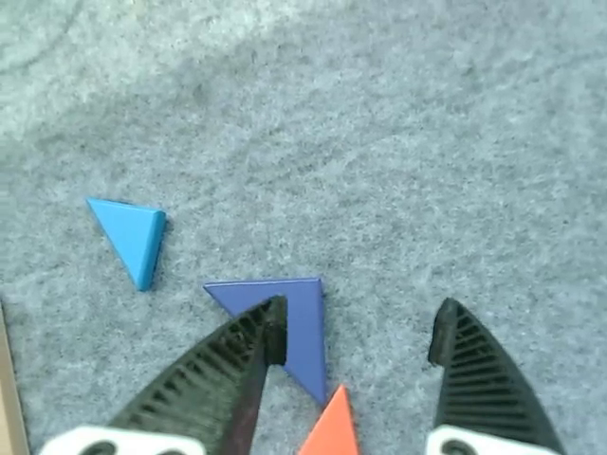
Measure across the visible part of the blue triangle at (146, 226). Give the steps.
True span ~ 2.4 cm
Endpoints: (113, 246), (166, 216)
Span in the image = sqrt((166 - 113)**2 + (246 - 216)**2) = 61 px
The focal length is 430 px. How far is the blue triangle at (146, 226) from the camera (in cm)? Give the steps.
Distance from the camera = focal length * true span / span in the image = 430 * 2.4 / 61 = 16.9 cm
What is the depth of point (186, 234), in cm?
18.4
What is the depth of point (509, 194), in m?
0.172
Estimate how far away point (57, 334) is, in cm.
18.3
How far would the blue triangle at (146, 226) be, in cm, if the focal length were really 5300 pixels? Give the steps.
Distance from the camera = focal length * true span / span in the image = 5300 * 2.4 / 61 = 208.5 cm
